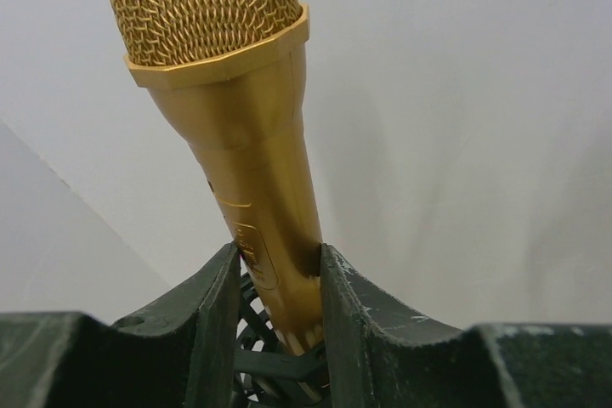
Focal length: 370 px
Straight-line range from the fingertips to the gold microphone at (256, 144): 0.07 metres.
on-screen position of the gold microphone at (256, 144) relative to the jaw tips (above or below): Above.
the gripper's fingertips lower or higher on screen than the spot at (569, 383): Higher.
